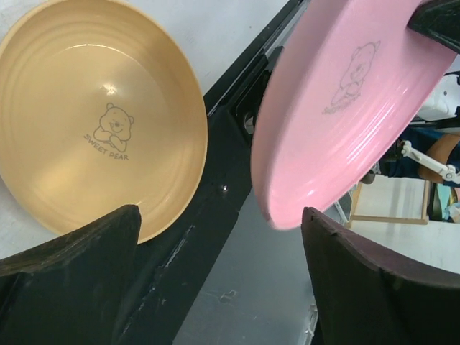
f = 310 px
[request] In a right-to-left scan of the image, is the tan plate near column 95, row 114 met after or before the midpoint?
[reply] After
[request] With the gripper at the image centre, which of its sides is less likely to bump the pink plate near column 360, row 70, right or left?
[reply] Left
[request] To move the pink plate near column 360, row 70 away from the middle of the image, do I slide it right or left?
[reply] Right
